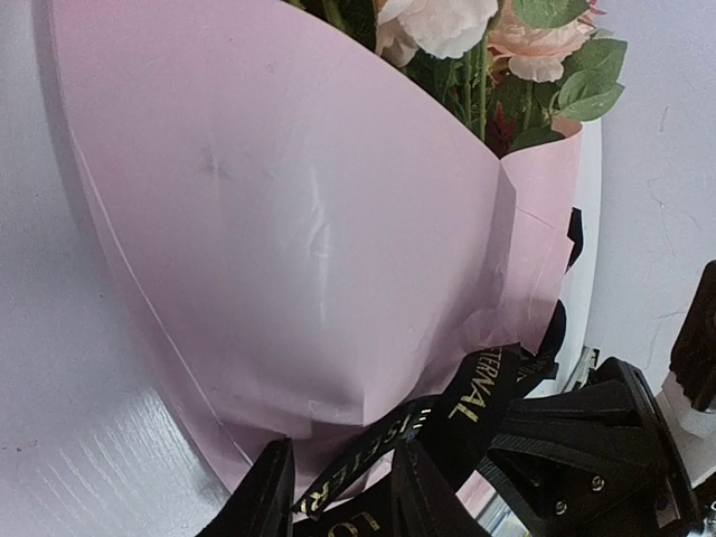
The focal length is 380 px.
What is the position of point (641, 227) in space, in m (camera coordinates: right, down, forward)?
(0.498, -0.058, 0.514)

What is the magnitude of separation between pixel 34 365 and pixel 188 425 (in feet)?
0.174

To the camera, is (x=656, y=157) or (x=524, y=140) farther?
(x=656, y=157)

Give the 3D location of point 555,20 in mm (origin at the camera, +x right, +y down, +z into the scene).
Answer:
(97, -113, 136)

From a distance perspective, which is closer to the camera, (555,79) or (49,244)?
(49,244)

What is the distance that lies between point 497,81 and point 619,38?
497mm

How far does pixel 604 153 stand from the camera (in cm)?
52.0

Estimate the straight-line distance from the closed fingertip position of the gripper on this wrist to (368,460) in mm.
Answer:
25

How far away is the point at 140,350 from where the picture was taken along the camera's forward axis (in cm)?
9.5

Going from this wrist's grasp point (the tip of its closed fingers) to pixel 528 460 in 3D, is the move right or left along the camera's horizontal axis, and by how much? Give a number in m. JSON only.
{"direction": "right", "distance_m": 0.074}

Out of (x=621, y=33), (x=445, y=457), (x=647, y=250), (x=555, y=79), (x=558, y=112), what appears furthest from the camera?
(x=647, y=250)

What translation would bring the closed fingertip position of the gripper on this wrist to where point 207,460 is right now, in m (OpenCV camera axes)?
(-0.050, 0.018, 0.021)

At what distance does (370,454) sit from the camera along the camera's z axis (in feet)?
0.376

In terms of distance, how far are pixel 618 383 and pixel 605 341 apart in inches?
24.49

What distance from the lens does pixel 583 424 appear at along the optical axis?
0.115 meters

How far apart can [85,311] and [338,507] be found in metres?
0.100

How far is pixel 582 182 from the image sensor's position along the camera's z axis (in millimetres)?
421

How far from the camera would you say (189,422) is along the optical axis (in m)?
0.108

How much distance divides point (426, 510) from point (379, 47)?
0.114 metres

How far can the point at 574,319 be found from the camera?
1.641 feet

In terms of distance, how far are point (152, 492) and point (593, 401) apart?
16.8 cm

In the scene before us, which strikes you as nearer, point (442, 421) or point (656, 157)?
point (442, 421)

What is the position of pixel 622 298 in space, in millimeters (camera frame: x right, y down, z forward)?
(500, 67, 569)

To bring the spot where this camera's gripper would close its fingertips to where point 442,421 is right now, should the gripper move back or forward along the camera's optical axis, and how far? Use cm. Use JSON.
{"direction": "forward", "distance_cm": 3.2}

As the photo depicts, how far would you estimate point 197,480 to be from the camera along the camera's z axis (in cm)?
11.2

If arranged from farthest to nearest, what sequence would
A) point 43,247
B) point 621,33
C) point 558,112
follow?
1. point 621,33
2. point 558,112
3. point 43,247

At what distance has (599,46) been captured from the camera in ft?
0.539
